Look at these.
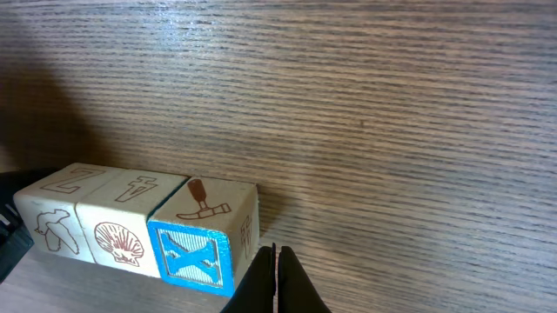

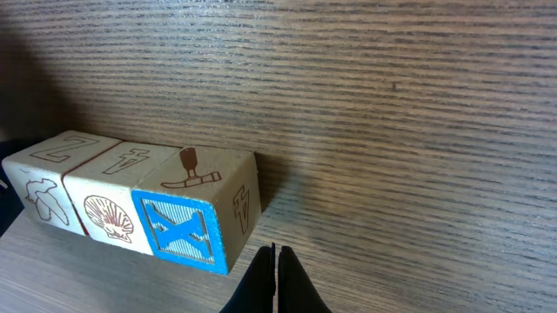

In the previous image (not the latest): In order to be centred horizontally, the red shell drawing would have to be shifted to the right.
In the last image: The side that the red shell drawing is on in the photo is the left.
